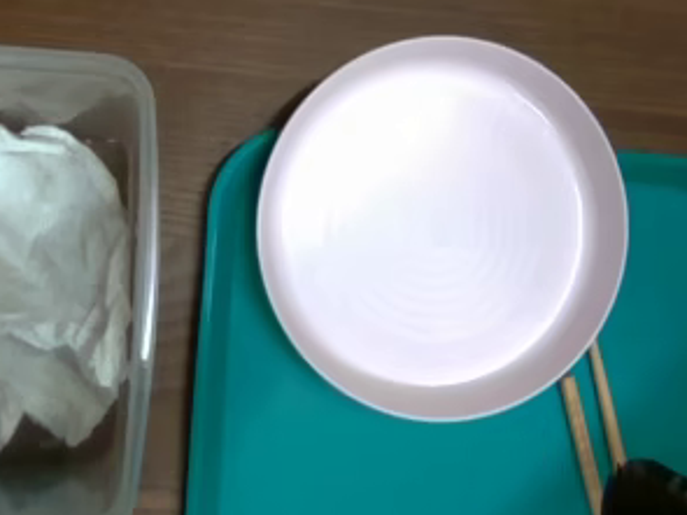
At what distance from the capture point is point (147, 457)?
366 mm

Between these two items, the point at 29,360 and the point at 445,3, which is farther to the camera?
the point at 445,3

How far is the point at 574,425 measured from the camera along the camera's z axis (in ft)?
1.364

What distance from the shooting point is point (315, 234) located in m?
0.381

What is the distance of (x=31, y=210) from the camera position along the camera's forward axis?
0.338 m

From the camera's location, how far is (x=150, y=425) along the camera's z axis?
1.207 feet

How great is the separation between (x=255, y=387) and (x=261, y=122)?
0.137m

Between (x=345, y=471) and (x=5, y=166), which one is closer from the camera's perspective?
(x=5, y=166)

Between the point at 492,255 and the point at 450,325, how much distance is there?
4.2 centimetres

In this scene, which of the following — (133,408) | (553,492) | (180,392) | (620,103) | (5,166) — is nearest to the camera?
(133,408)

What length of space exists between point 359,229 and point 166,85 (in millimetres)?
125

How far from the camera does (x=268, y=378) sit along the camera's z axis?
38.0 cm

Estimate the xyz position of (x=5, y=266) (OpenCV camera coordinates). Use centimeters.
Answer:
(-15.5, 0.5, 33.1)

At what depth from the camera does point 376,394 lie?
0.377 metres

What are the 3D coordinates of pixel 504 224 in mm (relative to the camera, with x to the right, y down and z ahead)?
(81, -17, 403)

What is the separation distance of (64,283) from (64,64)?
0.365 feet

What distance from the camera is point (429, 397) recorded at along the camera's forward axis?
0.388 meters

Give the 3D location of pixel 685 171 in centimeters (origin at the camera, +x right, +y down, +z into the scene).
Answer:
(18.6, -4.8, 44.0)

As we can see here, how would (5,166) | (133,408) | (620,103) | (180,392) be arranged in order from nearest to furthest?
(133,408) → (5,166) → (180,392) → (620,103)

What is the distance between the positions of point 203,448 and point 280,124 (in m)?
0.169

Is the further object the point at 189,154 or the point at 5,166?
the point at 189,154

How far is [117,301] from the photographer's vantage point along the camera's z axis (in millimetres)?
346

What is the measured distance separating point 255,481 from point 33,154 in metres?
0.191
